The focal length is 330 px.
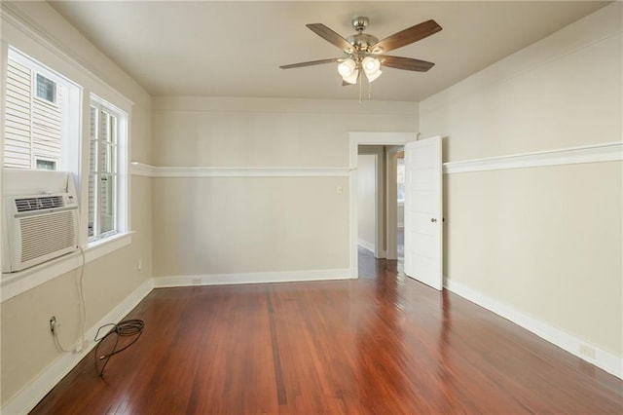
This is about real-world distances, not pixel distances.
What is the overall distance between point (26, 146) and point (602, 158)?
13.4ft

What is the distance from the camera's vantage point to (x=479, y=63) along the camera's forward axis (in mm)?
3482

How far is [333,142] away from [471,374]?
341cm

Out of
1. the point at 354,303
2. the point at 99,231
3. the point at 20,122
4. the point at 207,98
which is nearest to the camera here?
the point at 20,122

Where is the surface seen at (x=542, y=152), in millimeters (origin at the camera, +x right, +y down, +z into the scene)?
(2066, -491, 2934)

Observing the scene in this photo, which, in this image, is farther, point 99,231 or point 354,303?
point 354,303

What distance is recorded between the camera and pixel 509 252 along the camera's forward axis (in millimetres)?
3357

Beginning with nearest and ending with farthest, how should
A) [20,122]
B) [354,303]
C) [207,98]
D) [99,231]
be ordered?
[20,122] → [99,231] → [354,303] → [207,98]

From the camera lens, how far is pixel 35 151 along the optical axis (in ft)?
7.44

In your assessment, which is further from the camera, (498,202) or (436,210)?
(436,210)

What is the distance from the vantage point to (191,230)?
459 centimetres

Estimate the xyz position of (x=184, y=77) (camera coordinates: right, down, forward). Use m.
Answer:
(-1.47, -1.50, 3.79)

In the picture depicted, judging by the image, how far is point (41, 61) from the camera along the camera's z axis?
85.4 inches

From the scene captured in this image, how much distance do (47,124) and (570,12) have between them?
157 inches

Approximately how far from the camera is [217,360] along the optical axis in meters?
2.57

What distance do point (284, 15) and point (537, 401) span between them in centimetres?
315

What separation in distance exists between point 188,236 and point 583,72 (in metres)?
4.60

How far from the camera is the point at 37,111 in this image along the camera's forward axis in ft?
7.50

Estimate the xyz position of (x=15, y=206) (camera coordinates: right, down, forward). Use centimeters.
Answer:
(-173, -1, 191)

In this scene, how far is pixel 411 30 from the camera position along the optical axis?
2078mm

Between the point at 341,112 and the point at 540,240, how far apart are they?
3.01 meters

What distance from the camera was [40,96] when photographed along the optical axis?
7.64 ft
